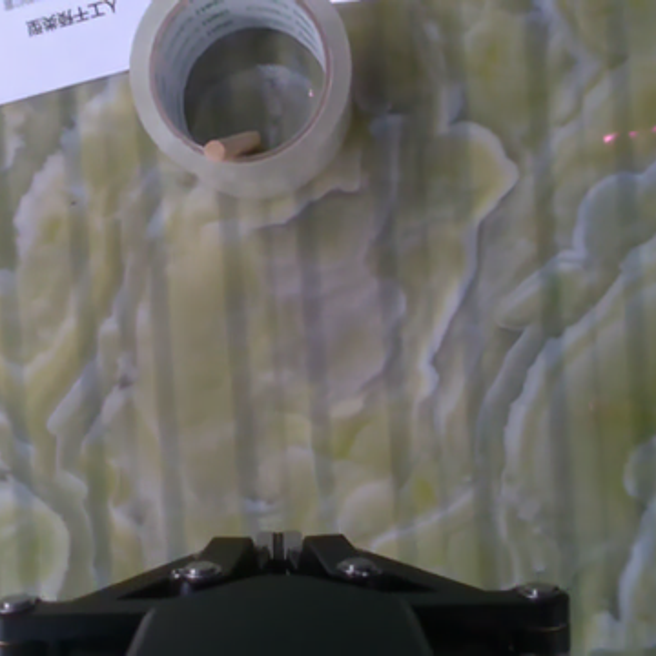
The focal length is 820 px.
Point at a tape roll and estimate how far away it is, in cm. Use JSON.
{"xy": [163, 81], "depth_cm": 38.3}
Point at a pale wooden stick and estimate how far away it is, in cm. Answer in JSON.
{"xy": [243, 139], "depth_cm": 40.1}
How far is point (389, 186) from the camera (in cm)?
41.9
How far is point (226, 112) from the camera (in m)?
0.423
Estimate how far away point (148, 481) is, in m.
0.432
